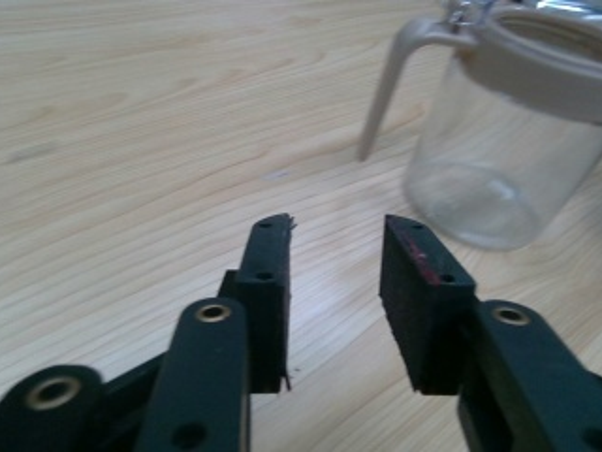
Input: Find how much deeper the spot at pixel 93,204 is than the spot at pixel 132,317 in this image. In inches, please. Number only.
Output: 1.4
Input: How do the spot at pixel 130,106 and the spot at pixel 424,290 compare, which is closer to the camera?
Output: spot at pixel 424,290
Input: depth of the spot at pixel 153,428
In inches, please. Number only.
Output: 1.9
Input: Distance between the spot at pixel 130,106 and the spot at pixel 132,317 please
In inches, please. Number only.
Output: 5.9
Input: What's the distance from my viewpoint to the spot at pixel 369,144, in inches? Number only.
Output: 9.1
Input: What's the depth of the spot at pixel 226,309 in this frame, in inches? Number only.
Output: 2.8
